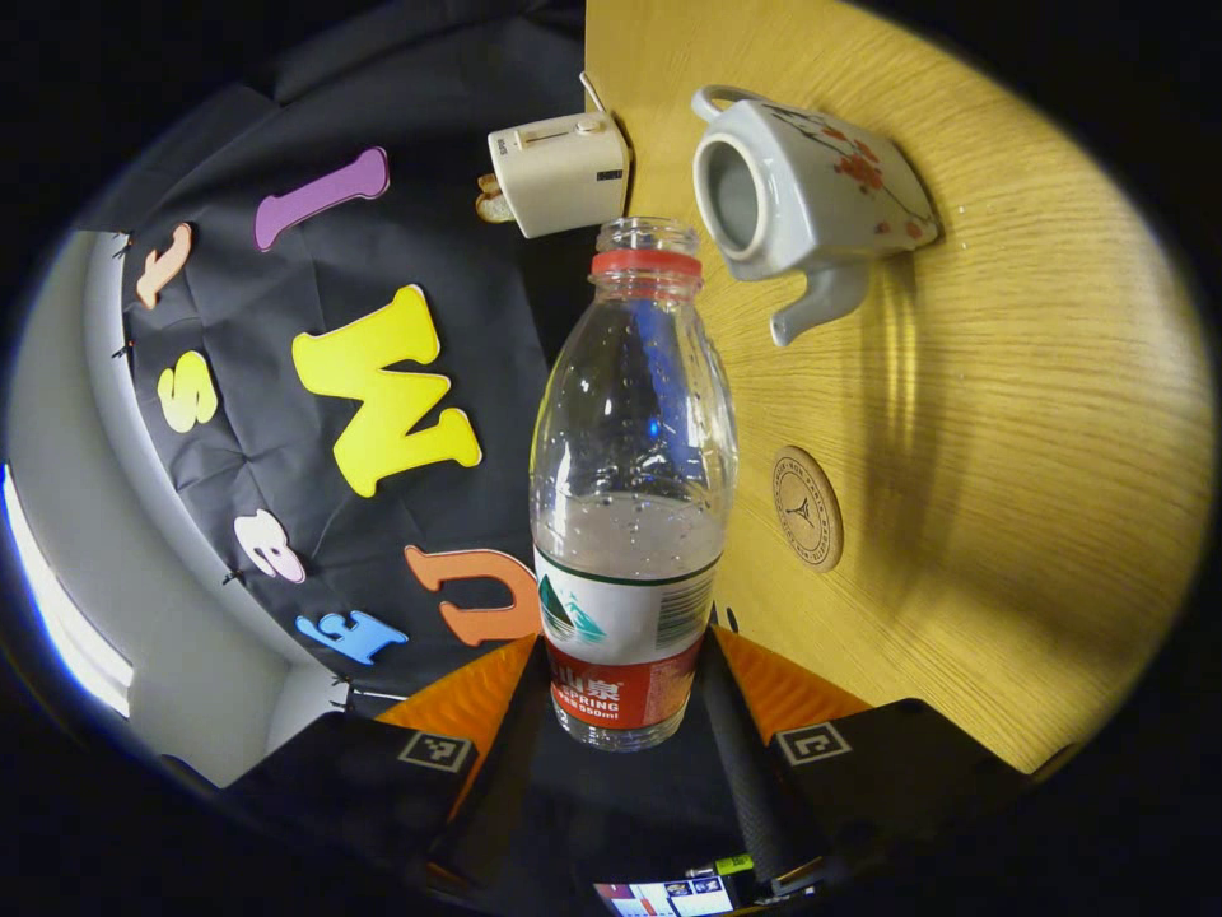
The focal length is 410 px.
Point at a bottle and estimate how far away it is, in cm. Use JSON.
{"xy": [633, 454], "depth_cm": 9.2}
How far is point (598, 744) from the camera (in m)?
0.120
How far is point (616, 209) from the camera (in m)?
0.425
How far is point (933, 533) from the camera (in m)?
0.159
